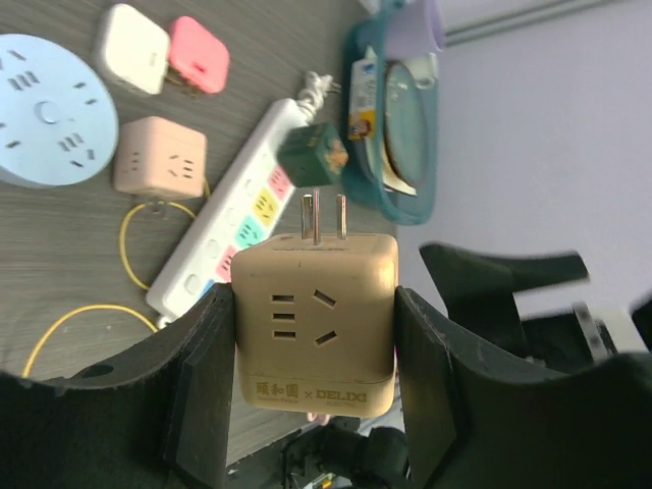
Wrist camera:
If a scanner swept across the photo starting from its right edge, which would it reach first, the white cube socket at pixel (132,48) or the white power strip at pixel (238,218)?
the white power strip
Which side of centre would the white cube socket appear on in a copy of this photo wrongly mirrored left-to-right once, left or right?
right
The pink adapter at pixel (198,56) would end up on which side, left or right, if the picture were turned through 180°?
right
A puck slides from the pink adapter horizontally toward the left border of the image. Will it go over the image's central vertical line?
no
